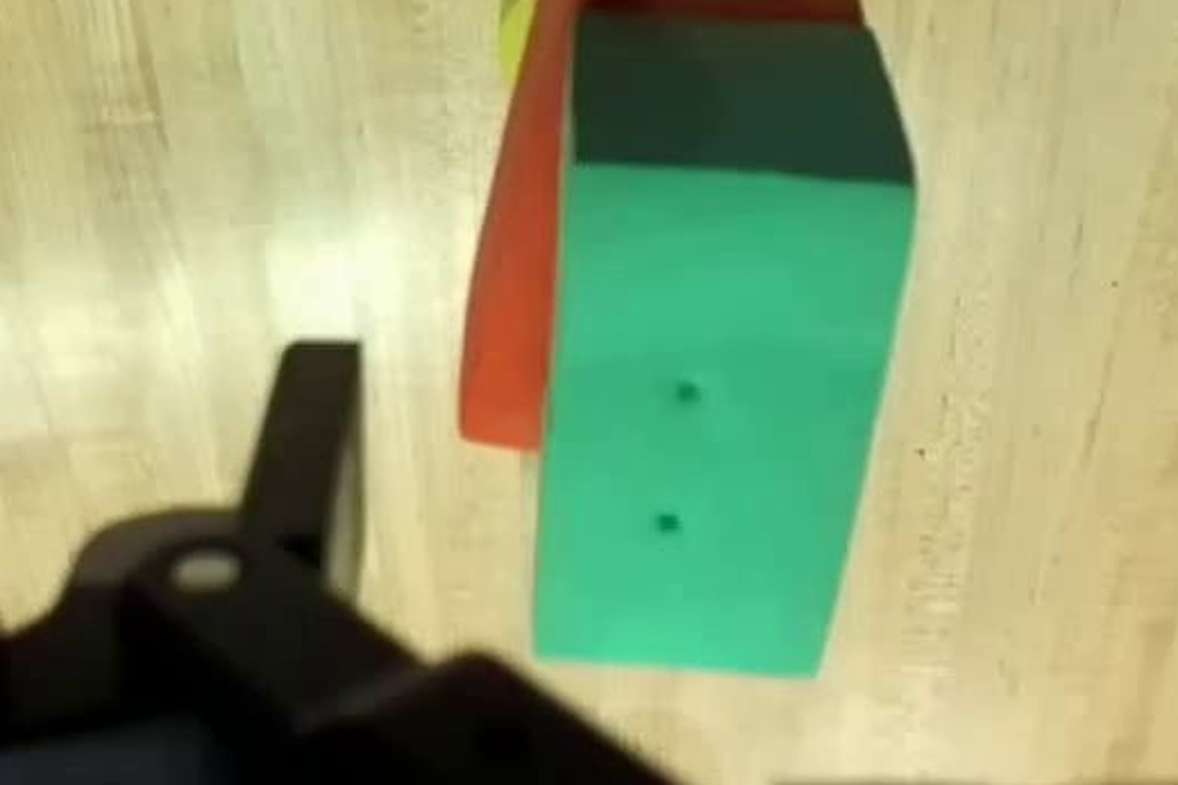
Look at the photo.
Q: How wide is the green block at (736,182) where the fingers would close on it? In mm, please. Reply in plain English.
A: The physical width of the green block at (736,182) comes out to 38 mm.
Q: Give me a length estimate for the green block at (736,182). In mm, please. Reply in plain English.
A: End to end, the green block at (736,182) spans about 82 mm.
